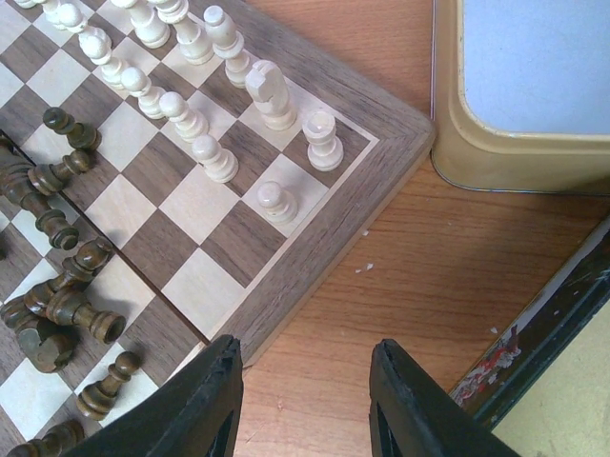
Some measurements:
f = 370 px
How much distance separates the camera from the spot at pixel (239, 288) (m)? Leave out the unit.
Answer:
0.168
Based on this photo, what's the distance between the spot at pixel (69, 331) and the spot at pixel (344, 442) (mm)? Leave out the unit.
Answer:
139
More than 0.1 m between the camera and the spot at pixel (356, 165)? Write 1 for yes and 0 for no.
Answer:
1
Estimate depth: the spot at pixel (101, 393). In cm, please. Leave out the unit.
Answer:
15.6
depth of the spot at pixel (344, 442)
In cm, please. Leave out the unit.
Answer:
17.0
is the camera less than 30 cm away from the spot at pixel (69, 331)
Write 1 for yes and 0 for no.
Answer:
1
